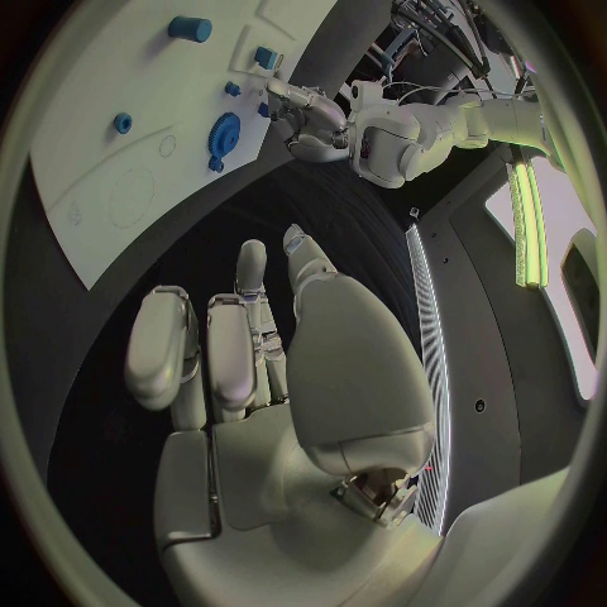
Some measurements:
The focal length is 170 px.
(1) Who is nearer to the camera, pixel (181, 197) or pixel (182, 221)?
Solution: pixel (181, 197)
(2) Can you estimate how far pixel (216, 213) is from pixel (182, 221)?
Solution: 12.2 centimeters
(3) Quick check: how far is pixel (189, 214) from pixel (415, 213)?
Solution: 309.1 centimeters
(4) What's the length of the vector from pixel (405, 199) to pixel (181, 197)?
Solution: 300.7 centimeters
